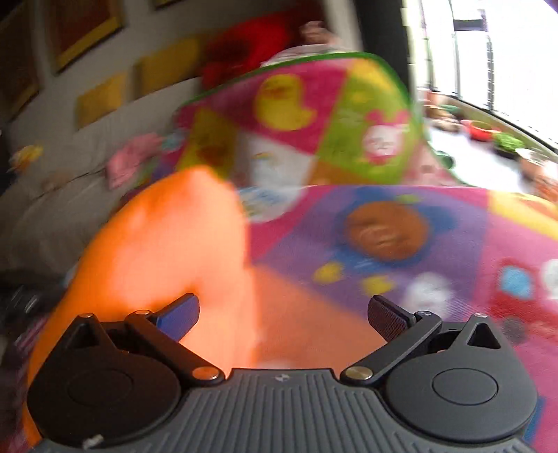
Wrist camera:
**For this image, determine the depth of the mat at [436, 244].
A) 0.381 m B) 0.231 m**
B

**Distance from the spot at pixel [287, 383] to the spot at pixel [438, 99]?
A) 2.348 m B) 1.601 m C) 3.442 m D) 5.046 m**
C

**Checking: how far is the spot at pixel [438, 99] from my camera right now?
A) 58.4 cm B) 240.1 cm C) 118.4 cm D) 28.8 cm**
B

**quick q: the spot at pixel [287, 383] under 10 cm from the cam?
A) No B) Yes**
B

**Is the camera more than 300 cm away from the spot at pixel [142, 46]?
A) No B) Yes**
A

